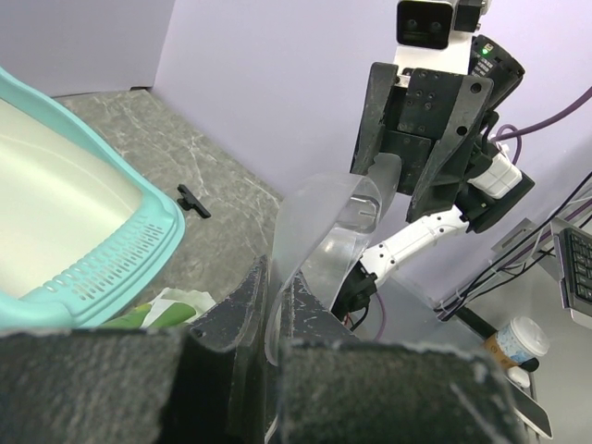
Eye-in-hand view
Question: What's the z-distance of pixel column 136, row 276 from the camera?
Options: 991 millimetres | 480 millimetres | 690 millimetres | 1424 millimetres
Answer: 480 millimetres

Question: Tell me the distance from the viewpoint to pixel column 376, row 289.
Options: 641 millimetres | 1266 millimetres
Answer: 641 millimetres

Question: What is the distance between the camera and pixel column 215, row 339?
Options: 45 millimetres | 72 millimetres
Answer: 72 millimetres

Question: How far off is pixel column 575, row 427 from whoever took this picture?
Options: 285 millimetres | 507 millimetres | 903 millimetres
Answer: 903 millimetres

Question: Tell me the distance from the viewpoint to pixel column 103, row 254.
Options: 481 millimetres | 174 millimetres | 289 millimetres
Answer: 481 millimetres

